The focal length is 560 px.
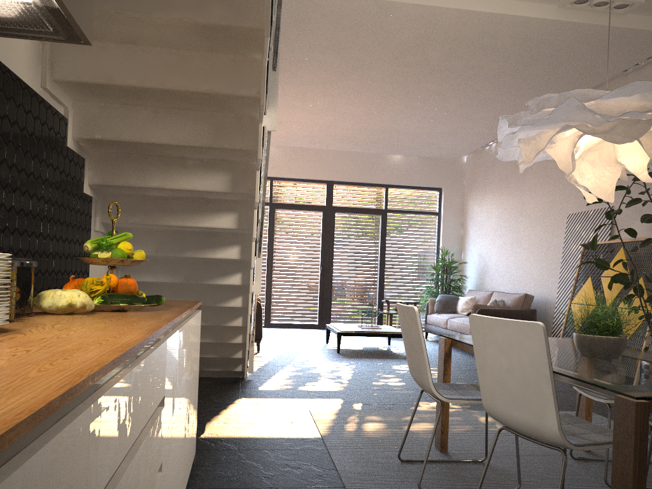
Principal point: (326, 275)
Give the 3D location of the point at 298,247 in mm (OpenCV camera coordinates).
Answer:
(-529, -550, 11021)

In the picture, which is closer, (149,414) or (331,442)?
(149,414)

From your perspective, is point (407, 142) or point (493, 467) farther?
point (407, 142)

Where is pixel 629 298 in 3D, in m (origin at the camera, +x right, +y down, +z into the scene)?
(3.06, 0.23, 5.68)

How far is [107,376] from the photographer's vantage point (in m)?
1.06

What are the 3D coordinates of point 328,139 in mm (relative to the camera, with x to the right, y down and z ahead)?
(50, -2366, 9780)

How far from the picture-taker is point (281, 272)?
11.0 meters

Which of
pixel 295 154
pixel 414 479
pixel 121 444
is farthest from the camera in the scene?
pixel 295 154

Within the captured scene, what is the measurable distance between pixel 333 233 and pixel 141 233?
767 cm

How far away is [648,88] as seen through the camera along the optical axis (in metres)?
2.27

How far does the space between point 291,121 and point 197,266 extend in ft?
17.9

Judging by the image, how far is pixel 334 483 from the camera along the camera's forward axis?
2862mm

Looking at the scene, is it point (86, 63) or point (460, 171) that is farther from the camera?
point (460, 171)

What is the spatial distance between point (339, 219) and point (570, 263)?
4.86 metres

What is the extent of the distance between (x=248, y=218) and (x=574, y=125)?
1781mm

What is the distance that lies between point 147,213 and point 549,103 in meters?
2.17

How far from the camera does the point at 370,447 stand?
3475mm

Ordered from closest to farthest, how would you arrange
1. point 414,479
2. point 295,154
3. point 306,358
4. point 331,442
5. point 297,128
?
point 414,479 < point 331,442 < point 306,358 < point 297,128 < point 295,154

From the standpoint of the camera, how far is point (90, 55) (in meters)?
2.33

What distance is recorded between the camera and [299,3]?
4928mm

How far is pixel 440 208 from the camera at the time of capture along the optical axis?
11.3m

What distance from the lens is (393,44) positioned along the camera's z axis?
18.8 feet

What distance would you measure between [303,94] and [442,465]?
5.55 metres
